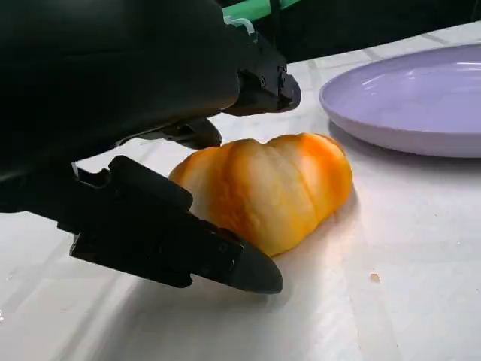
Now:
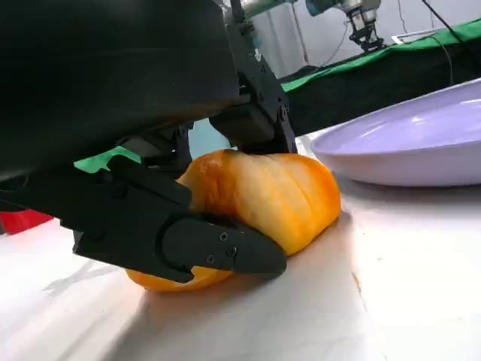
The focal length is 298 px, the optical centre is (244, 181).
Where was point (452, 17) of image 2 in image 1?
out of view
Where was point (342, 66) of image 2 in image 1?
out of view
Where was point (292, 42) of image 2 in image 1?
out of view
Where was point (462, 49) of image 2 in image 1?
out of view
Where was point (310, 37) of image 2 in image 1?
out of view
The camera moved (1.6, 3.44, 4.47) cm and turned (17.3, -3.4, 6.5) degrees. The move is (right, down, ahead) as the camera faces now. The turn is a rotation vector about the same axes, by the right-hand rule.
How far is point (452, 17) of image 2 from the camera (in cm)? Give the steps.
In image 1: out of view, so can't triangulate
Depth ≈ 159.1 cm
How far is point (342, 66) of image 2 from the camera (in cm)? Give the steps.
In image 1: out of view, so can't triangulate
Depth ≈ 72.7 cm
